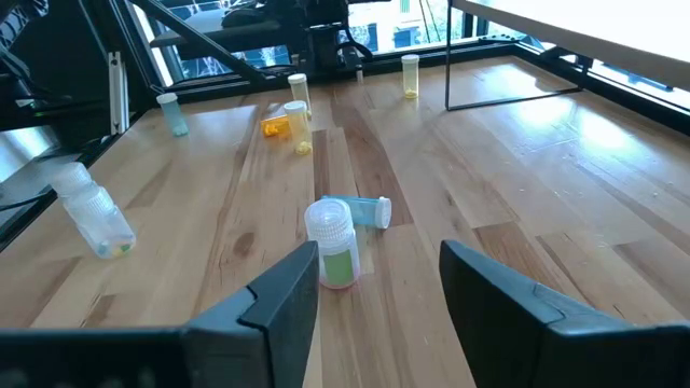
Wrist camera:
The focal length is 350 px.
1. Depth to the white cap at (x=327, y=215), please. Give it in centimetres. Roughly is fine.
around 23 cm
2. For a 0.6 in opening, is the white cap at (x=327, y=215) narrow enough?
no
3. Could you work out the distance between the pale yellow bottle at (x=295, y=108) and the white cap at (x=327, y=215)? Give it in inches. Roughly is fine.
around 8 in
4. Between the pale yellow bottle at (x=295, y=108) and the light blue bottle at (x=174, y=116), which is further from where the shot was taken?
the light blue bottle
